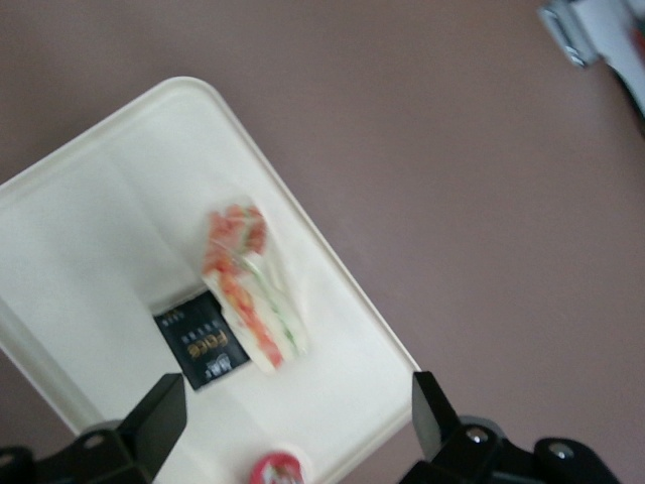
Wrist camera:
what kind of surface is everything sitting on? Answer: a plain brownish surface
How far does the camera sit from the spot at (329, 327)? Answer: 36.7cm
does the small black packet at (202, 346) sit further than 70cm away from the lens
Return a boolean. Answer: false
What's the depth of the spot at (332, 347) in this frame? Answer: 36.8cm
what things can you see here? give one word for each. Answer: tray, sandwich, packet, gripper
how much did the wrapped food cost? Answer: i can't tell its price from the photo.
Are the camera and the tray at (101, 221) more than 43cm apart? Return a boolean. Answer: false
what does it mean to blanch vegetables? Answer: boil briefly, then chill in ice water
